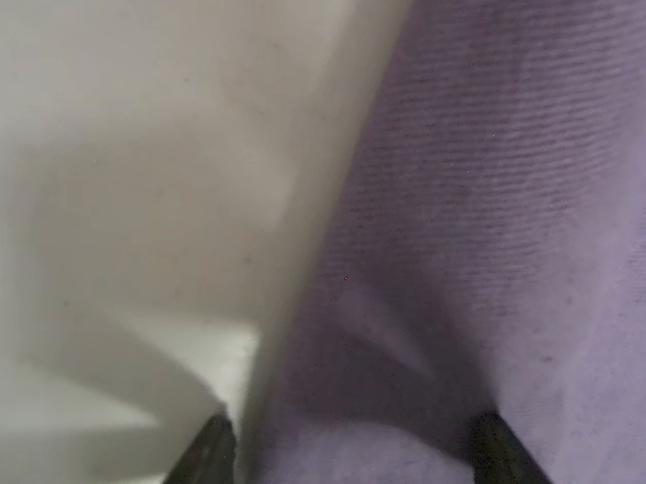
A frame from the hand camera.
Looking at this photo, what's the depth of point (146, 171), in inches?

2.9

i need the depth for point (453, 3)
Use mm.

72

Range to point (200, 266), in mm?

83

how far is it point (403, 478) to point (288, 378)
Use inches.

1.3

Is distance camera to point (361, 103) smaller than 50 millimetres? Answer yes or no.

No

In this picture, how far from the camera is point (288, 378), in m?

0.098

